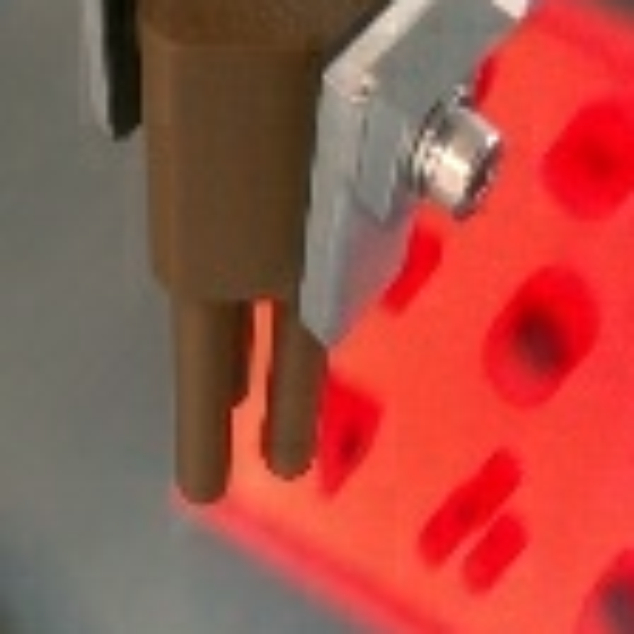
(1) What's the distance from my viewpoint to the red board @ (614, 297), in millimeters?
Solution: Maybe 404 millimeters.
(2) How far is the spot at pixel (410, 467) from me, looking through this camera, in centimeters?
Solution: It's 39 centimeters away.
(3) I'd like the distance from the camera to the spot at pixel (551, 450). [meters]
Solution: Maybe 0.39 meters.
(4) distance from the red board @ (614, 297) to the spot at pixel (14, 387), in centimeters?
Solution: About 30 centimeters apart.
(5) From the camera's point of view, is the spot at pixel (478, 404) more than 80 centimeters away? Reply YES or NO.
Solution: NO
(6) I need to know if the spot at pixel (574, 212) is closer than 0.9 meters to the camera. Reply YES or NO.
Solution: YES
